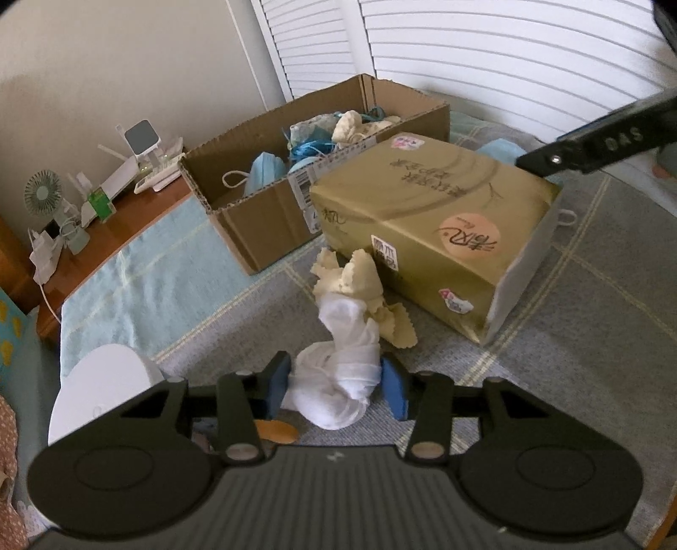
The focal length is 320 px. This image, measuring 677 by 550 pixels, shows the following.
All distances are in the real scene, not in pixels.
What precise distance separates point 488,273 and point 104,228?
714mm

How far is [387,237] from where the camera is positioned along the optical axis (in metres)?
0.16

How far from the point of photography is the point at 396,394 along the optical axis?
111 mm

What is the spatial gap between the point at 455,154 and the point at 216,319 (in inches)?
8.05

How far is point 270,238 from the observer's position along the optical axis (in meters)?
0.23

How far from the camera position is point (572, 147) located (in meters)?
0.12

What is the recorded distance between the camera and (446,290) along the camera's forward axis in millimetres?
150

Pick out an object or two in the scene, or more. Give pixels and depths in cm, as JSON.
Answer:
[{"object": "open cardboard box", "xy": [262, 220], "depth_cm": 21.2}, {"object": "bed", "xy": [571, 339], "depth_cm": 14.6}, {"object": "white cloth", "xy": [339, 381], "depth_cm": 13.6}, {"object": "cream cloth", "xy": [356, 288], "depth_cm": 15.6}, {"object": "gold box", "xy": [423, 220], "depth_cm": 14.8}]

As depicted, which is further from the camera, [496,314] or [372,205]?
[372,205]

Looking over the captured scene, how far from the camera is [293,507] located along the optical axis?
0.04 metres

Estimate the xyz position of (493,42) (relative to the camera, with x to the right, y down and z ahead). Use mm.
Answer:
(183, -279, 246)

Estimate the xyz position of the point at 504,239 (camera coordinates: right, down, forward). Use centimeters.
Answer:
(7.8, -2.1, 13.0)

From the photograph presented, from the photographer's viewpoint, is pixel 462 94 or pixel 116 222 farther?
pixel 116 222

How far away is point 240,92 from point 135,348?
824 mm

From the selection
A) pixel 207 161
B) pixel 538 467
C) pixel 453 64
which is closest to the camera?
pixel 538 467

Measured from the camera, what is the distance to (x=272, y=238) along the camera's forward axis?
0.23 meters

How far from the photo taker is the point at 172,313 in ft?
0.79

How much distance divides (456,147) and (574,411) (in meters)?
0.18
